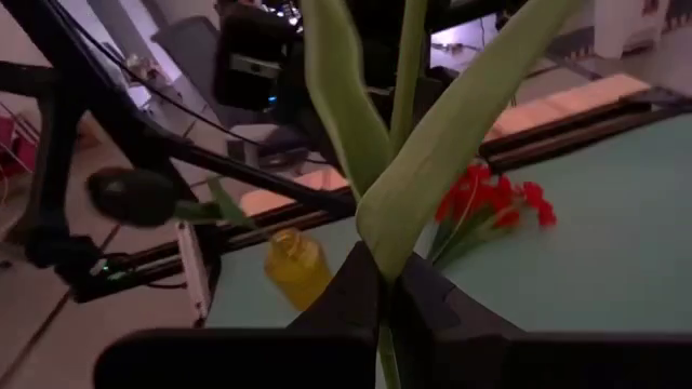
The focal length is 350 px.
far object the surface at (449,224) vs the surface at (124,263) ... the surface at (124,263)
the surface at (186,31) camera depth ... 1502 mm
the surface at (55,203) vs the surface at (454,320) farther ... the surface at (55,203)
